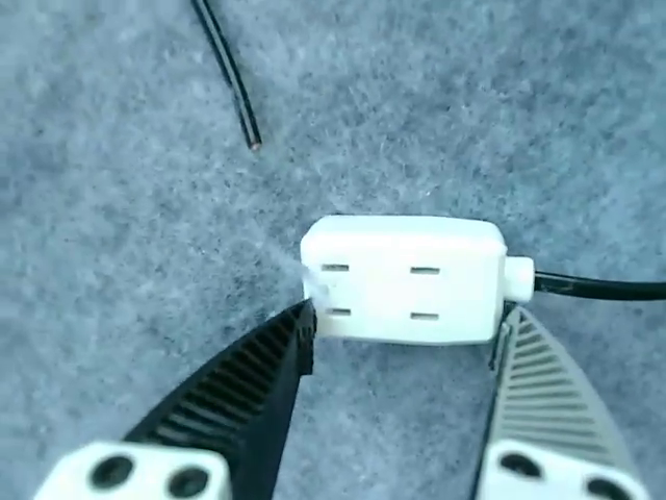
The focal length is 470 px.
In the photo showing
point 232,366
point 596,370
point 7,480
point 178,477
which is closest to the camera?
point 178,477

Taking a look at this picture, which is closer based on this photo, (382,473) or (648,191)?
(648,191)

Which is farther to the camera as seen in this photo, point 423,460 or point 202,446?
point 423,460

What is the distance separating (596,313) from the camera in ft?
0.394

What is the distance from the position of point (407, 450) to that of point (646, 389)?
0.067m

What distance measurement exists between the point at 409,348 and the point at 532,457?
55mm

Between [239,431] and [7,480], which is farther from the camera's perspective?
[7,480]

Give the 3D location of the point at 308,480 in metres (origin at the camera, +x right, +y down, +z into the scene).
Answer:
(-0.007, 0.069, 0.143)

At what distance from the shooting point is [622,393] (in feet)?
0.411

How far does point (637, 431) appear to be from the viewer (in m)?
0.128

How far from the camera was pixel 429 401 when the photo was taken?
0.434 feet

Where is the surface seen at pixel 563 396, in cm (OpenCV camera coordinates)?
(4.4, 2.8, 9.1)

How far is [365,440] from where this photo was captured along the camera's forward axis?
0.451 ft

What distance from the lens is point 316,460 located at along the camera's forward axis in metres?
0.140

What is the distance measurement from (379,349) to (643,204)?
0.242ft

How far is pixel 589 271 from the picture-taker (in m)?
0.118

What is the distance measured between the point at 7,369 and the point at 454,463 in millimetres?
133

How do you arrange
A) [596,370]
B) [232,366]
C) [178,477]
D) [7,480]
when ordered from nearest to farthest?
[178,477] → [232,366] → [596,370] → [7,480]

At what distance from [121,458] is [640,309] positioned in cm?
12.1

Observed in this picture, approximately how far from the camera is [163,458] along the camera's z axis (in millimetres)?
75

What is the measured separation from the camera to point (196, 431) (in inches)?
3.34

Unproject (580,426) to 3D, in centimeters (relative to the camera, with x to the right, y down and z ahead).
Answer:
(4.4, 3.1, 8.4)
